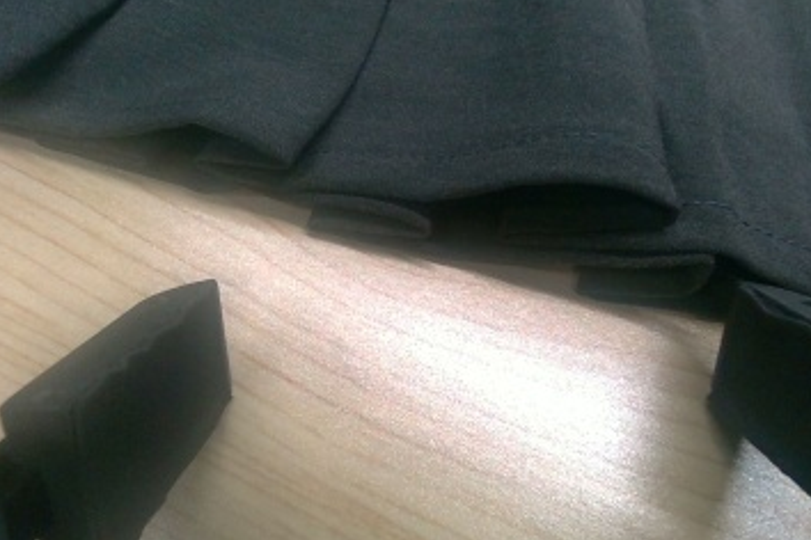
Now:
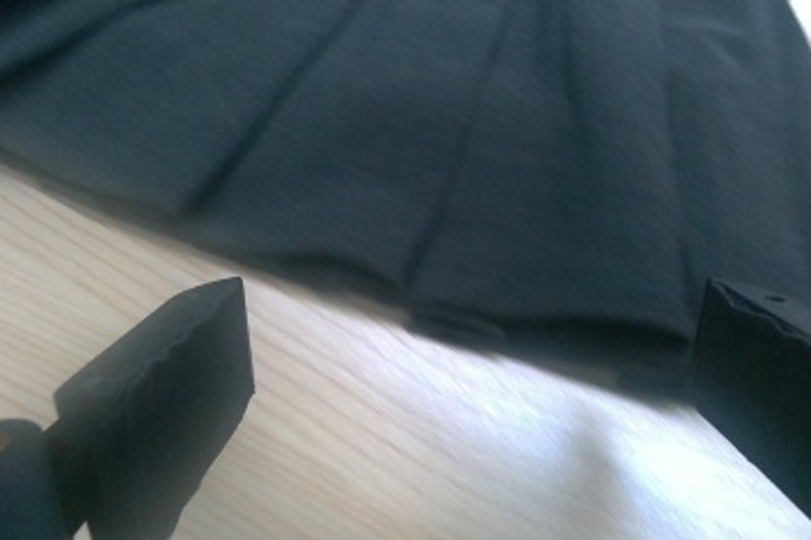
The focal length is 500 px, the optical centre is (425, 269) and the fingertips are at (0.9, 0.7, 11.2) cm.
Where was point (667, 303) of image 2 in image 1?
[642, 161]
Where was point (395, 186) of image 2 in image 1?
[294, 59]
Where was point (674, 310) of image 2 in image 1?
[651, 169]
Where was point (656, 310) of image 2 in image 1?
[627, 168]
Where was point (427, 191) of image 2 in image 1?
[334, 62]
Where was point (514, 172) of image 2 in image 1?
[443, 37]
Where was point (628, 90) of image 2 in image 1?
out of view
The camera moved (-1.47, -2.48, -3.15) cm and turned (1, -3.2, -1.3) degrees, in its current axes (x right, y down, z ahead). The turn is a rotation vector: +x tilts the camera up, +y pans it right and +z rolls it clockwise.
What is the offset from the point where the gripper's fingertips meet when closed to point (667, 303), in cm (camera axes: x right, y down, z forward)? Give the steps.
Same point in image 1: (642, 161)
Lens distortion: small
With the camera's turn undone = (642, 161) rotated by (-1, 3.2, 1.3) degrees = (678, 173)
Parallax in y = 173 - 303 = -130 px
Pixels from centre = 173 - 269 = -96 px
Depth = (focal length × move down - pixels from centre × move ahead) / parallax = (500 × (-2.48) - (-96) × (-3.15)) / (-130) = (-1240 - 302.4) / (-130) = -1542.4 / (-130) = 11.9 cm
Right of the camera = (x - centre x) × depth / focal length = (667 - 425) × 11.9 / 500 = 5.8 cm
Down from the camera = (y - centre y) × depth / focal length = (303 - 269) × 11.9 / 500 = 0.8 cm
Offset = (right, down, depth) - fingertips = (5.8, 0.8, 11.9) - (0.9, 0.7, 11.2) = (4.9, 0.1, 0.7) cm
Would the fingertips close on that exact spot? maybe
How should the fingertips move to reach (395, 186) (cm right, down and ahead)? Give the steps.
Same point in image 1: (294, 59)
Lens distortion: small
With the camera's turn undone = (294, 59) rotated by (-1, 3.2, 1.3) degrees = (329, 69)
Parallax in y = 69 - 186 = -117 px
Pixels from centre = 69 - 269 = -200 px
Depth = (focal length × move down - pixels from centre × move ahead) / parallax = (500 × (-2.48) - (-200) × (-3.15)) / (-117) = (-1240 - 630) / (-117) = -1870 / (-117) = 16.0 cm
Right of the camera = (x - centre x) × depth / focal length = (395 - 425) × 16.0 / 500 = -1.0 cm
Down from the camera = (y - centre y) × depth / focal length = (186 - 269) × 16.0 / 500 = -2.7 cm
Offset = (right, down, depth) - fingertips = (-1.0, -2.7, 16.0) - (0.9, 0.7, 11.2) = (-1.9, -3.4, 4.8) cm
Would the fingertips close on that exact spot? no
